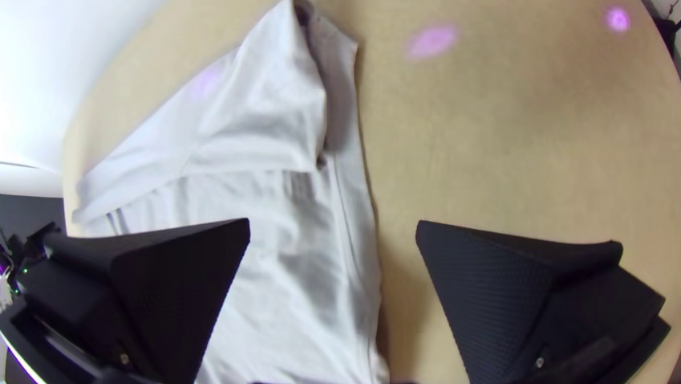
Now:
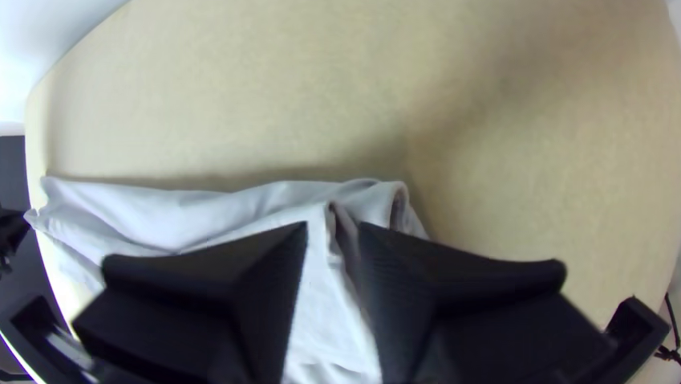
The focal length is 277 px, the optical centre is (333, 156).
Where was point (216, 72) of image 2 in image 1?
[211, 17]
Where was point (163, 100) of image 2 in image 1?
[178, 49]
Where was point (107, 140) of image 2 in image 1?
[137, 101]
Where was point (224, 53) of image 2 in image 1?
[216, 6]
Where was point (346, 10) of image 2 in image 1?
out of view
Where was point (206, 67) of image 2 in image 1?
[205, 18]
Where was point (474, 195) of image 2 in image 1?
[373, 3]
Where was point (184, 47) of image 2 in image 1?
[192, 16]
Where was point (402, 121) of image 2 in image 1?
out of view
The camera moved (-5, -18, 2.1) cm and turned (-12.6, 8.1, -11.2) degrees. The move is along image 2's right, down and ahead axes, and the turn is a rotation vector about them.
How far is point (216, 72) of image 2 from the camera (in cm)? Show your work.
Same point in image 1: (211, 17)
Lens distortion: too large to triangulate
Estimated depth ~ 18.2 cm
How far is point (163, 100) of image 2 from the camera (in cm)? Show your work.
Same point in image 1: (178, 49)
Lens distortion: too large to triangulate
Estimated depth ~ 19.7 cm
